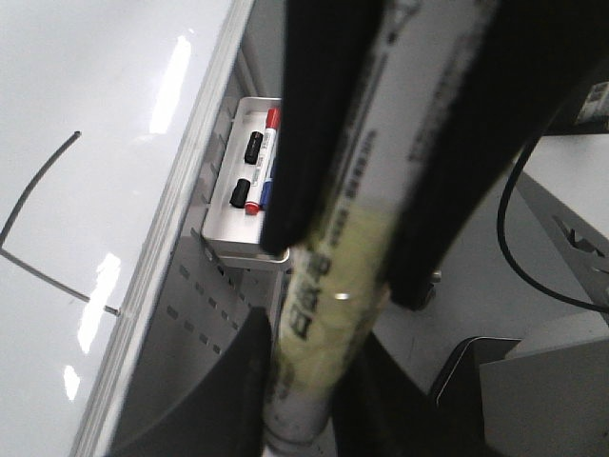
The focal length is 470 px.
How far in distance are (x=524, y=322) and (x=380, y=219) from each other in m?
1.161

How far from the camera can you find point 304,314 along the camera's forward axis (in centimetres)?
8.6

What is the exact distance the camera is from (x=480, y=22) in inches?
2.43

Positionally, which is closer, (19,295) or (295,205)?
(295,205)

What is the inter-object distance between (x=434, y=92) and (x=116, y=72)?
0.327 meters

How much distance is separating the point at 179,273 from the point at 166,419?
382 mm

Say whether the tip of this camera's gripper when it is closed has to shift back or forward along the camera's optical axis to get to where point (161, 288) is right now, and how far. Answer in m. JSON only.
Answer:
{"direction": "forward", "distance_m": 0.186}

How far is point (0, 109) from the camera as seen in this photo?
288 millimetres

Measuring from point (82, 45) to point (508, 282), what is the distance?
1.083 m

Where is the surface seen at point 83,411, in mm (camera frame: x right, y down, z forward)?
(-121, 110, 258)

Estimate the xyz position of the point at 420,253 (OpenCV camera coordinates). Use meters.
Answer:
(0.018, 0.007, 0.075)

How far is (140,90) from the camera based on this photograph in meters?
0.349

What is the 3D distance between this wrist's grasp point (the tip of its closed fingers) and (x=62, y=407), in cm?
20.2

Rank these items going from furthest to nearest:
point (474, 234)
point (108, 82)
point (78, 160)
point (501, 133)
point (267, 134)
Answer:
point (474, 234) > point (267, 134) > point (108, 82) > point (78, 160) > point (501, 133)

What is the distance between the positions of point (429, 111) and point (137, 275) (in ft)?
0.879

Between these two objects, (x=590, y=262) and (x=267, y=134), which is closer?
(x=590, y=262)

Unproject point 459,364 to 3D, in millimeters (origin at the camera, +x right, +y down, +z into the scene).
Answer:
(302, 303, 928)

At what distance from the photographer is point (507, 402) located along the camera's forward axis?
28.59 inches

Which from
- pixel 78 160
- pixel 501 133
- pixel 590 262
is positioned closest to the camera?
pixel 501 133

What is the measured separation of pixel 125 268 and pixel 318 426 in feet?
0.755

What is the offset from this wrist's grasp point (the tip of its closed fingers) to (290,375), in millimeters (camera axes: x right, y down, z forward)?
(-2, -1, -24)

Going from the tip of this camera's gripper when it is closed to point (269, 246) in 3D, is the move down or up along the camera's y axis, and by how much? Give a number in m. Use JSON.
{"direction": "up", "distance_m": 0.027}

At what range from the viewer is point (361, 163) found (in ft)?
0.234

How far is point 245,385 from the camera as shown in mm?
78

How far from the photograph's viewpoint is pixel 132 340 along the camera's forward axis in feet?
0.920

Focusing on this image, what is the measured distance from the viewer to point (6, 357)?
24.7 centimetres
